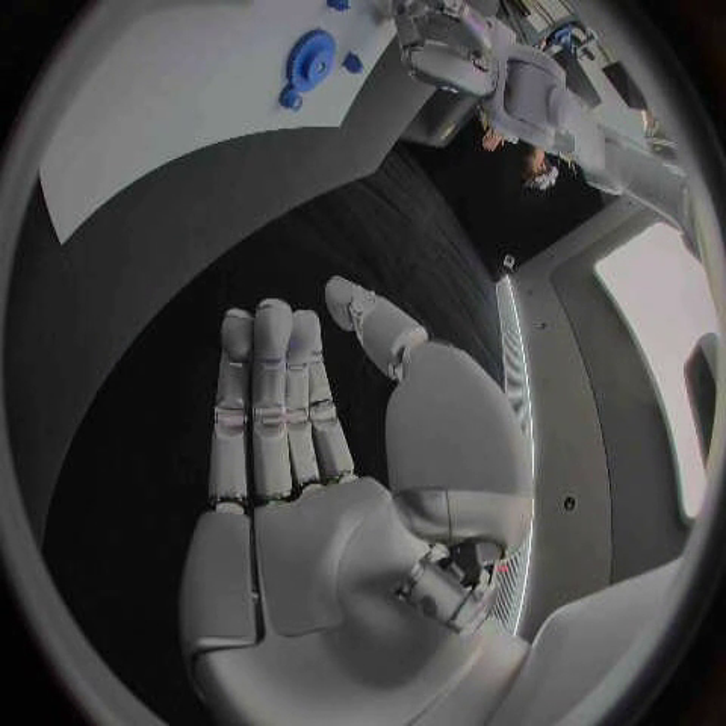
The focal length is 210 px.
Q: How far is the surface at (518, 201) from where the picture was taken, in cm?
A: About 189.3 cm
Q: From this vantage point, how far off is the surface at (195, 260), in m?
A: About 0.215 m
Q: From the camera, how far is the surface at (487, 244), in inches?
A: About 95.2 in
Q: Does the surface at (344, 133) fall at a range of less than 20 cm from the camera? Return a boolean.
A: False
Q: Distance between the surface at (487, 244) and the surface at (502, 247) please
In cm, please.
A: About 24.6 cm
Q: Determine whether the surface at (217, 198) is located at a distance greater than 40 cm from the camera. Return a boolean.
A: False
